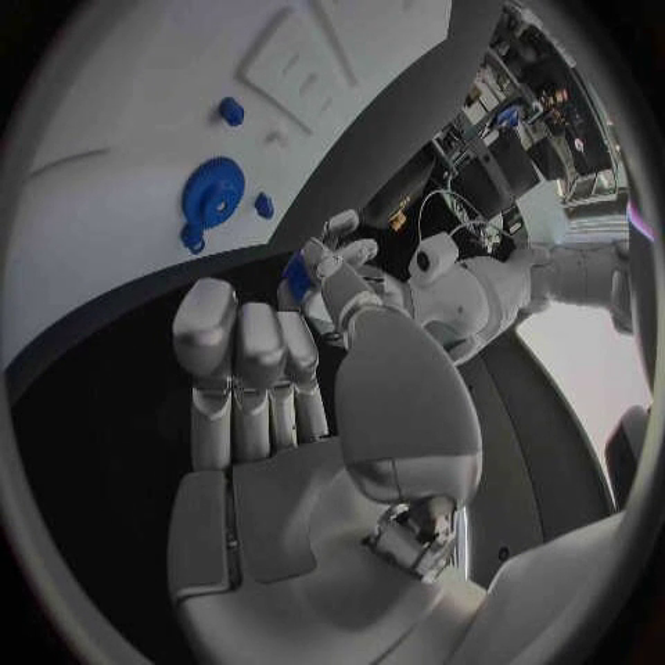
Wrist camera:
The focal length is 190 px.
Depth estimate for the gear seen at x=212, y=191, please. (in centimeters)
It's roughly 12.2cm from the lens.

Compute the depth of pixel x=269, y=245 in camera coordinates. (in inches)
That's 13.2in.

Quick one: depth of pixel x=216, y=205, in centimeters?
I'd say 13.1cm.

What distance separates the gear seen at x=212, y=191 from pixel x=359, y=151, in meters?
Around 0.266m.

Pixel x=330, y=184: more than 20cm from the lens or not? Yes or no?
Yes

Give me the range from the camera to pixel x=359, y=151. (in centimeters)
26.9cm, roughly.

